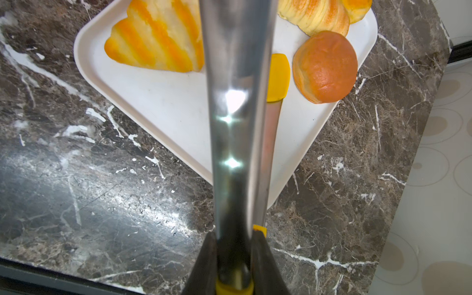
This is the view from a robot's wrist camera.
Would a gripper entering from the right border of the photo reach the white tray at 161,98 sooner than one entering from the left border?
No

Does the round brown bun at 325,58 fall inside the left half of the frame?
No

